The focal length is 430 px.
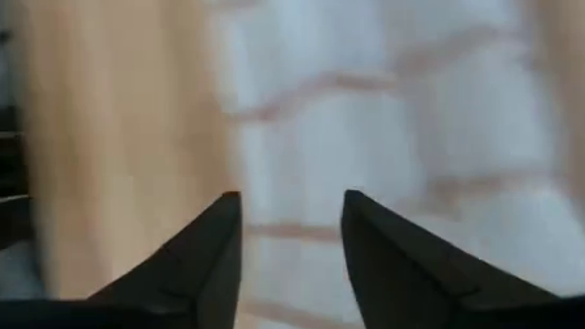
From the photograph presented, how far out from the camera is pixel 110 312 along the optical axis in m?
0.03

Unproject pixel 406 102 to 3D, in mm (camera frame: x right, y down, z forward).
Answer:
(52, -28, 198)

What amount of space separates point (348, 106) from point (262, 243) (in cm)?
8.4

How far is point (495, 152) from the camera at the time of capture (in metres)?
0.19

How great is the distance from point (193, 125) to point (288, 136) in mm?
59

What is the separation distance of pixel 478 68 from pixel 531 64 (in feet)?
0.07

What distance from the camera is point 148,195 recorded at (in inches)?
10.00

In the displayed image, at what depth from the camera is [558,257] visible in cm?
18.1

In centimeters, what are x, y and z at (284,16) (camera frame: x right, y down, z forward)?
(-0.4, -7.7, 21.6)

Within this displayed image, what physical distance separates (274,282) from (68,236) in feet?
0.50

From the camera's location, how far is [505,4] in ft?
0.59

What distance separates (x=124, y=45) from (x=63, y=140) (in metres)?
0.08

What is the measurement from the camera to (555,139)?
0.585 ft

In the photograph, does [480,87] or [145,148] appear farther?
[145,148]

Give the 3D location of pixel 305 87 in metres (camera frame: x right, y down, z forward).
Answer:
(0.006, -0.039, 0.215)

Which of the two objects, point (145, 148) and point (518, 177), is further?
point (145, 148)

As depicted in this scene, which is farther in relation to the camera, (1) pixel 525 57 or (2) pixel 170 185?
(2) pixel 170 185

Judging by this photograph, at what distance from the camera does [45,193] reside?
28.5cm

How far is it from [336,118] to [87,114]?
16.9 centimetres

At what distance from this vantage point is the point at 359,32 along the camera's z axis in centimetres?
20.3

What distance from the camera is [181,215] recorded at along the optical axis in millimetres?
246
